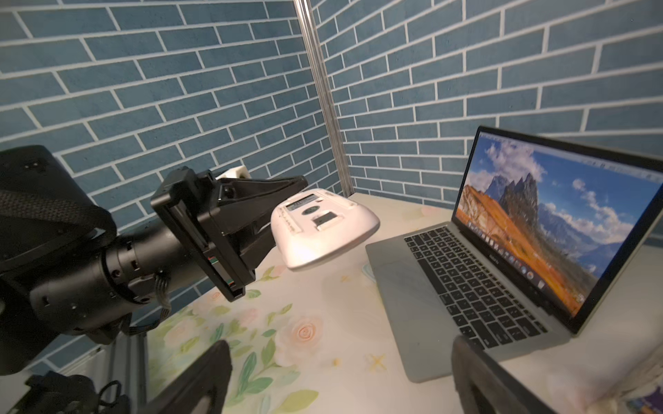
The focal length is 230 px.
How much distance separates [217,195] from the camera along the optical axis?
0.19 metres

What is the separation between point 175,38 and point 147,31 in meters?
0.05

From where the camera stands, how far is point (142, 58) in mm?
485

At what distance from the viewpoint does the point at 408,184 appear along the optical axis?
71.7 cm

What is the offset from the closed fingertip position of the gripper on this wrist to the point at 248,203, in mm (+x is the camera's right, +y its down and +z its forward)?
(-67, -58, 84)

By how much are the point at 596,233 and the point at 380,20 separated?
56.9cm

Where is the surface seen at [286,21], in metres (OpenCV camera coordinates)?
(-0.136, -0.511, 0.663)

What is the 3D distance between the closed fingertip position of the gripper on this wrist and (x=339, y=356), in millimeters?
316

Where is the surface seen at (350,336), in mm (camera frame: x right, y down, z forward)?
(27, 192, 392)

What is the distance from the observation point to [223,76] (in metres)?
0.59

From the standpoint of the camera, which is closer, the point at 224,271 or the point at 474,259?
the point at 224,271

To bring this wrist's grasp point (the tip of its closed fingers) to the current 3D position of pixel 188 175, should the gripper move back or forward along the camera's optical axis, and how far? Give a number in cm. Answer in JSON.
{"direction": "forward", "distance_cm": 8.9}

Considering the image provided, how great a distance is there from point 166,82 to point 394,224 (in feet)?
2.10

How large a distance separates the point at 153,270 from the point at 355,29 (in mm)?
687

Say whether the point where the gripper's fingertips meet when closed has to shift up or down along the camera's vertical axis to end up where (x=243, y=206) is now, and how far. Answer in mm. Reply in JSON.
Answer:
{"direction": "up", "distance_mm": 56}

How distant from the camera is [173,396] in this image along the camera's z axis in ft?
0.21

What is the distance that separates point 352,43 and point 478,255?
0.59 metres

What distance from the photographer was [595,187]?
0.928 feet

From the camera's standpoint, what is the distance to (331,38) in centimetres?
68.0

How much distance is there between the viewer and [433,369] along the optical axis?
1.031ft

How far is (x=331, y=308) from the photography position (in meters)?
0.45

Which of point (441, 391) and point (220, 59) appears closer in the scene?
point (441, 391)

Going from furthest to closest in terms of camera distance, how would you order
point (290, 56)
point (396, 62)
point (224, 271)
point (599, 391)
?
1. point (290, 56)
2. point (396, 62)
3. point (599, 391)
4. point (224, 271)

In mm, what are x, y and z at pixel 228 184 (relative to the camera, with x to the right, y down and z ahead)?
(-89, -23, 196)

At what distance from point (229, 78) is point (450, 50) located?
525 mm

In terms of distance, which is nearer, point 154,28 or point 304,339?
point 304,339

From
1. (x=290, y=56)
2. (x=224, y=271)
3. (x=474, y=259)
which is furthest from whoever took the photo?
(x=290, y=56)
